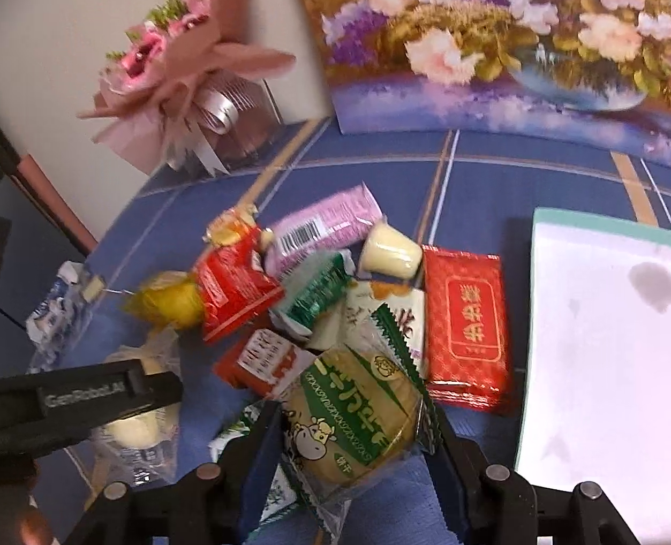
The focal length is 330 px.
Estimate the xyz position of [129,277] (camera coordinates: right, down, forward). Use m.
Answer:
(-0.291, -0.003, 0.400)

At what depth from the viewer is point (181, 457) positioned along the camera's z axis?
0.20 metres

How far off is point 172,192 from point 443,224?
1.578ft

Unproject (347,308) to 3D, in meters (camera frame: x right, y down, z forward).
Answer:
(0.008, 0.024, 0.223)

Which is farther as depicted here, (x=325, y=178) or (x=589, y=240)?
(x=325, y=178)

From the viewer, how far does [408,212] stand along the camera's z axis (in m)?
0.29

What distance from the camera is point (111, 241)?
0.53m

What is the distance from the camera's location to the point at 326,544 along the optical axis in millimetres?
138

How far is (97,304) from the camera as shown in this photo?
0.40 m

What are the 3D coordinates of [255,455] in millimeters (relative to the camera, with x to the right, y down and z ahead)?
(-23, 49, 78)

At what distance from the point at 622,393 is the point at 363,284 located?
0.19 metres

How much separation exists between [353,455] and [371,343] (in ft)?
0.14

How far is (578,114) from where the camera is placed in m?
0.27

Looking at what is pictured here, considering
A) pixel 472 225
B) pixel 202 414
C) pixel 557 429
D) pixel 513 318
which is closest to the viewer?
pixel 557 429

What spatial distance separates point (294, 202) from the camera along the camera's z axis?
0.36m

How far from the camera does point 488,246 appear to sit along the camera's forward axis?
237 mm

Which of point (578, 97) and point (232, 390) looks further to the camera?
point (578, 97)

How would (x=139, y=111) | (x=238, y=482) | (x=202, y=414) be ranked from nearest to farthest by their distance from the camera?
(x=238, y=482), (x=202, y=414), (x=139, y=111)

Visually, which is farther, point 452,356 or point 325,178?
point 325,178

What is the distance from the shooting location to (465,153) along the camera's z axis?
12.87 inches

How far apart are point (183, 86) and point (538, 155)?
1.256ft

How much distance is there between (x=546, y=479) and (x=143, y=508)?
182 mm

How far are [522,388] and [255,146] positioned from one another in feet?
1.55
